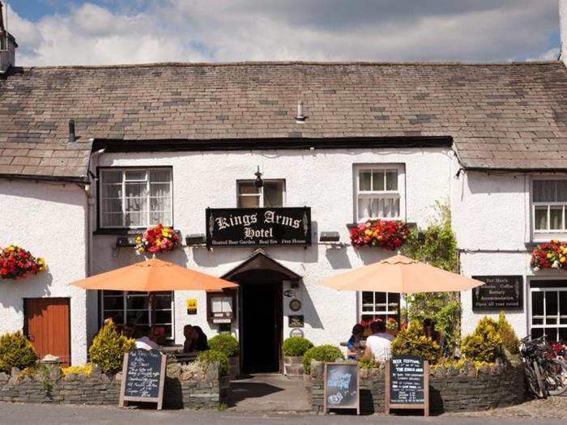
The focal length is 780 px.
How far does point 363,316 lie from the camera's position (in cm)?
1720

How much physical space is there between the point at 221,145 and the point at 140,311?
407 cm

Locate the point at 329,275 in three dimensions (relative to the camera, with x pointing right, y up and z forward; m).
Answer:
(0.99, -1.37, 16.95)

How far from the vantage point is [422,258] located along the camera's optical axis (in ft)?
55.7

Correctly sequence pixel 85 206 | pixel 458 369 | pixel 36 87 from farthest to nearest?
1. pixel 36 87
2. pixel 85 206
3. pixel 458 369

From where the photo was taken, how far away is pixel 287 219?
55.5 feet

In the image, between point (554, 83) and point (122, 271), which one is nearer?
point (122, 271)

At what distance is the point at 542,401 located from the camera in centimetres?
1402

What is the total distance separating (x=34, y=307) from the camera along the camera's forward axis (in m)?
16.0

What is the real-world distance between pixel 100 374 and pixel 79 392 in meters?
0.45

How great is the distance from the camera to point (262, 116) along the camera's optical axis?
59.1ft

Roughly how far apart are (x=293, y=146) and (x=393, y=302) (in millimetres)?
4100

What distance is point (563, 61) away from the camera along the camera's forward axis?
2055cm

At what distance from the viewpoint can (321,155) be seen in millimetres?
17234

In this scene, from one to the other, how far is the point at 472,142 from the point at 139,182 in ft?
24.1

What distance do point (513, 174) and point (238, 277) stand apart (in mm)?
6249

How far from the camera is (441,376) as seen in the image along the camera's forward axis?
1298 cm

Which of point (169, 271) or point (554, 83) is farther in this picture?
point (554, 83)

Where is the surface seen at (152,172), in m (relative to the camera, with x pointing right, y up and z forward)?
(-2.90, 0.90, 17.33)

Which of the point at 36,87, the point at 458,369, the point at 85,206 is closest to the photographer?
the point at 458,369

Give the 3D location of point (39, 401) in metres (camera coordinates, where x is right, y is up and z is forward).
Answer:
(-4.08, -3.16, 13.08)

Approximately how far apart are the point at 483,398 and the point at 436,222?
4985mm

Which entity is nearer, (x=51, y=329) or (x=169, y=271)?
(x=169, y=271)
